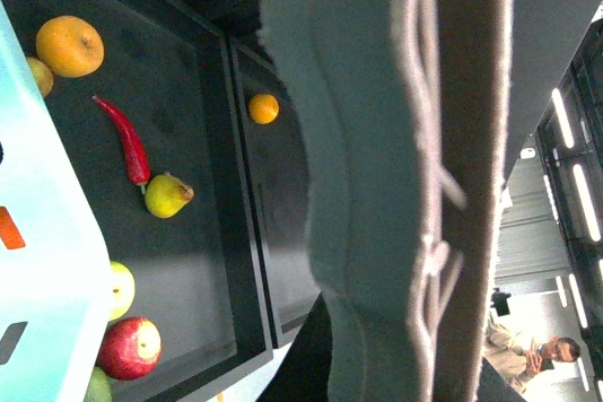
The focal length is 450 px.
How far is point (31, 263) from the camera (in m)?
0.242
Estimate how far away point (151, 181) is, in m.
0.722
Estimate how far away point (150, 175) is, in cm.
75.4
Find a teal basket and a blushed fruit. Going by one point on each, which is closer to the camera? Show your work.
Teal basket: at (37, 297), depth: about 24.0 cm
Blushed fruit: at (70, 46), depth: about 58.4 cm
Depths: 24.0 < 58.4
Closer to the camera: teal basket
